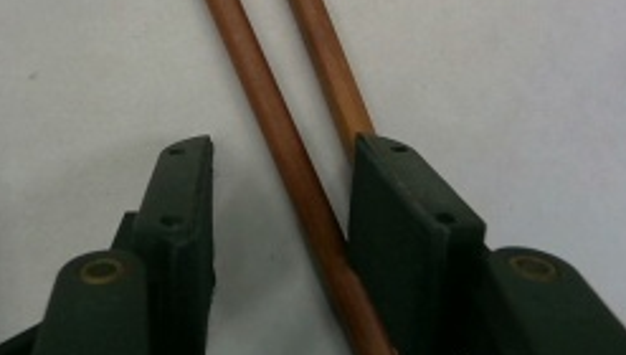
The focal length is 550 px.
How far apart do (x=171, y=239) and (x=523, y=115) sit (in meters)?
0.092

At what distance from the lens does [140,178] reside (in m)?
0.106

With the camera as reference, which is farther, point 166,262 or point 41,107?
point 41,107

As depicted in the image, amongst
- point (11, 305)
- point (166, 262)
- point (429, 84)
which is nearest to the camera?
point (166, 262)

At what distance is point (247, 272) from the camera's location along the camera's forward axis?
0.111m

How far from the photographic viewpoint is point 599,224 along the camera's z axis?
0.436ft

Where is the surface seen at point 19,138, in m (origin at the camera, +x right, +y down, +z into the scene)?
(-0.057, -0.007, 0.100)

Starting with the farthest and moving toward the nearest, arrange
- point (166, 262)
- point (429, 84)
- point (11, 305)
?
point (429, 84) > point (11, 305) > point (166, 262)

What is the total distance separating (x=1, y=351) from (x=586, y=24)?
13.5cm

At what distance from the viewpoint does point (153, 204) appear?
0.239 feet

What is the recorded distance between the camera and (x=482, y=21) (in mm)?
127

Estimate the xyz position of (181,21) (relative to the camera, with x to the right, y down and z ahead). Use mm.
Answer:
(-27, -32, 109)

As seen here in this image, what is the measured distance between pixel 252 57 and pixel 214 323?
0.177ft

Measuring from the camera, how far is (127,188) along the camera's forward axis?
0.346 feet

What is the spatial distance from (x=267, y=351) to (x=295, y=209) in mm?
29

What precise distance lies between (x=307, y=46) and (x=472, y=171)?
4.5cm

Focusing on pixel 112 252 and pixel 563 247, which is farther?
pixel 563 247

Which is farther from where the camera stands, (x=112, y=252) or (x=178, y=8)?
(x=178, y=8)

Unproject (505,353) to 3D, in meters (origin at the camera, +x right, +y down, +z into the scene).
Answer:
(0.021, 0.019, 0.065)

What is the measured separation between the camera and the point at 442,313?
7.6 centimetres

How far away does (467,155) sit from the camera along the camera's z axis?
0.125m

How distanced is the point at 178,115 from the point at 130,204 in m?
0.020

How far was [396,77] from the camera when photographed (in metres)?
0.121
